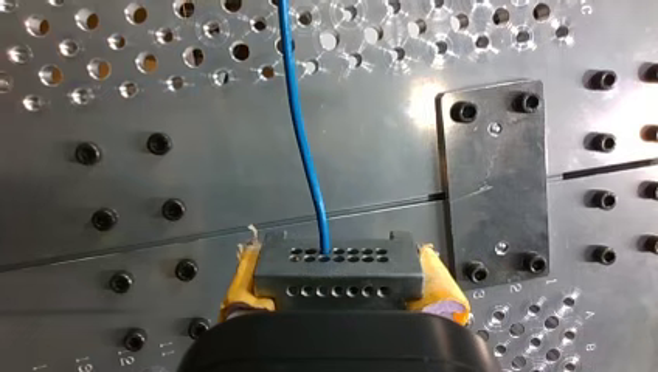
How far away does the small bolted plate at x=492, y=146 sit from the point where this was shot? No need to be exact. 23 cm
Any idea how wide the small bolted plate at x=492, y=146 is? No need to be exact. 5 cm
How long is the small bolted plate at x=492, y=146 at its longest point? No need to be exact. 10 cm
